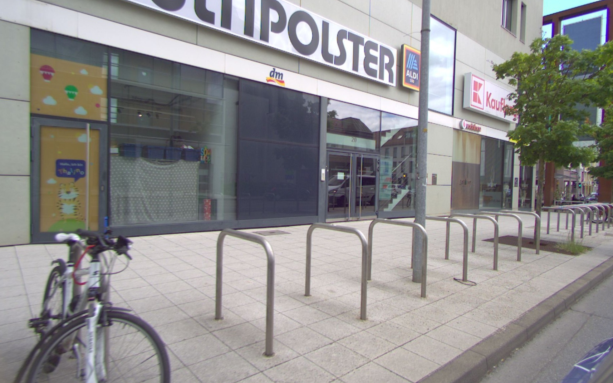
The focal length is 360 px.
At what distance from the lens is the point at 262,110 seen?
9.22 meters

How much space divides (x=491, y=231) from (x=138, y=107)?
10.9m

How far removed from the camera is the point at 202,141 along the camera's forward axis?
9.66 meters

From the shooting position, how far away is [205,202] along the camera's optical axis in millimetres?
8774

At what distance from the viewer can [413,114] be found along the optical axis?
1370 cm

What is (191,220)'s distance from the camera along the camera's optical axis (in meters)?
8.24

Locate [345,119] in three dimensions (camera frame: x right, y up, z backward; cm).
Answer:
(183, 328, -1679)

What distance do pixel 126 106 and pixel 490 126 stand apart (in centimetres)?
1680

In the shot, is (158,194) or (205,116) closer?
(158,194)

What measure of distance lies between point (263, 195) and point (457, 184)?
10416 mm

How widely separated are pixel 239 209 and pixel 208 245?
2.30 meters

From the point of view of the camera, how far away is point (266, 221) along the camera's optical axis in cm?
937

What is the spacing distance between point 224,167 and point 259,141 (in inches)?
45.4

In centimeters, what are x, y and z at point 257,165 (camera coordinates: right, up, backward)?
(-127, 64, -922)

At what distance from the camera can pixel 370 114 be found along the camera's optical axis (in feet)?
40.1

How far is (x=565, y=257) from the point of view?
283 inches

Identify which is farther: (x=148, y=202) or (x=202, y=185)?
(x=202, y=185)

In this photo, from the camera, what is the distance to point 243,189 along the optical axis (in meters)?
8.94

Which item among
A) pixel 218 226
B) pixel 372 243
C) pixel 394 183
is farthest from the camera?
pixel 394 183

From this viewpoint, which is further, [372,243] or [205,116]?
[205,116]

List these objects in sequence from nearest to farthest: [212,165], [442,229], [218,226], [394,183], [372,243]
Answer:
[372,243], [218,226], [212,165], [442,229], [394,183]

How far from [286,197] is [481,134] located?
12.5 m

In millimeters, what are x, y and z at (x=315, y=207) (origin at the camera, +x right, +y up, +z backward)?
(254, -461, -10547)
